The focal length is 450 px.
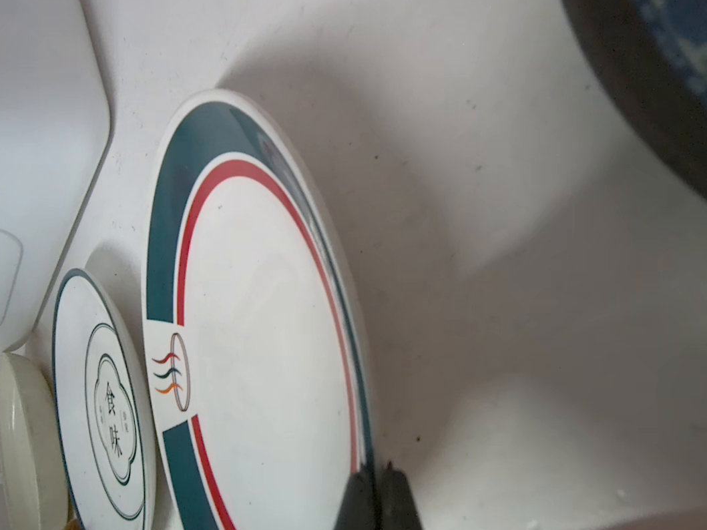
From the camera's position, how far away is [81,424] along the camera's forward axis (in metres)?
0.365

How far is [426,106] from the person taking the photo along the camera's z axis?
0.368 ft

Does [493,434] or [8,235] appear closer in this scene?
[493,434]

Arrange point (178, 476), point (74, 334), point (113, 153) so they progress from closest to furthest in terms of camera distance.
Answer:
point (178, 476) → point (113, 153) → point (74, 334)

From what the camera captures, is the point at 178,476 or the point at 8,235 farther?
the point at 8,235

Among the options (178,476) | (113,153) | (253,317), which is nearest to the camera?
(253,317)

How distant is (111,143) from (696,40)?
11.80 inches

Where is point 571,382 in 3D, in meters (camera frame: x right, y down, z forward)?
(0.048, 0.024, 0.097)

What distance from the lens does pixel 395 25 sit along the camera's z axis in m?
0.116

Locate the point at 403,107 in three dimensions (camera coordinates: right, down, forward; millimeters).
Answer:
(14, -40, 117)

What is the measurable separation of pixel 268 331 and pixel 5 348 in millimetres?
450

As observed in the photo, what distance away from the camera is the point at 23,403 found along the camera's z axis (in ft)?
1.363

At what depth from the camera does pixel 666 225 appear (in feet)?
0.263

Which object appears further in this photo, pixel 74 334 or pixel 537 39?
pixel 74 334

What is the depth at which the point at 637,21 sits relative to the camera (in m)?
0.071

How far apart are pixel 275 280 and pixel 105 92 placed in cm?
21.0

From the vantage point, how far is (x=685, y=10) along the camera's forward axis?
2.70 inches

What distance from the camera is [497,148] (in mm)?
100

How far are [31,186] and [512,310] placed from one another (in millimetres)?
289

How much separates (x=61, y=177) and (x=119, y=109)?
5.4cm

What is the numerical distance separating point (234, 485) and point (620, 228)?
0.557 ft

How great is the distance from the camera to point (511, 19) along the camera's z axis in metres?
0.095

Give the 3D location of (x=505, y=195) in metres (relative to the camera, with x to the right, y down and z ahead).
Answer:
(0.035, -0.015, 0.101)
